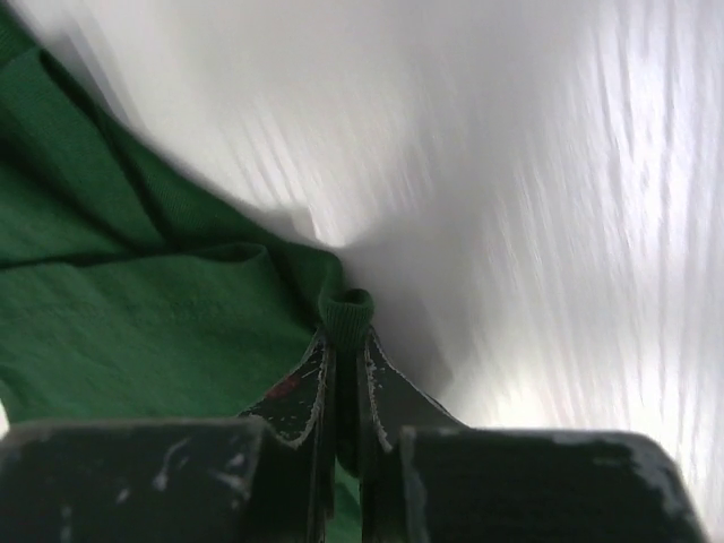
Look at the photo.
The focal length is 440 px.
The camera sees pixel [660, 462] at a depth of 3.3cm.
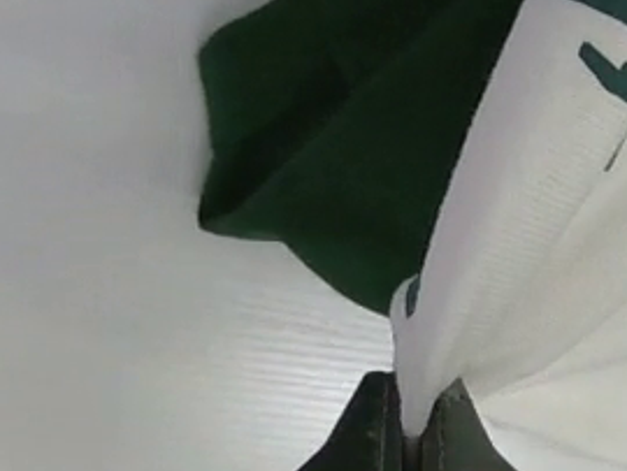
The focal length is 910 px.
The camera sees pixel [330, 244] at a depth of 24.3cm.
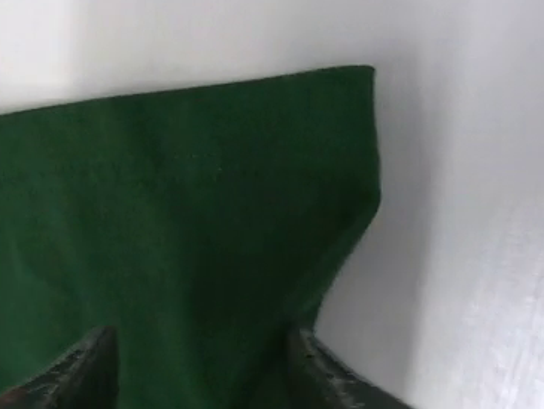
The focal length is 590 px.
The camera sees pixel [35, 135] at a depth of 15.6cm.
